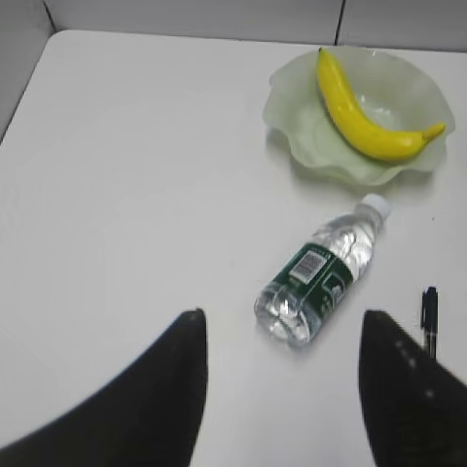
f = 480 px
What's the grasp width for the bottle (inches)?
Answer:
2.2
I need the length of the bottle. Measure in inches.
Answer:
6.9
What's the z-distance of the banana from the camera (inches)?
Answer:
21.1
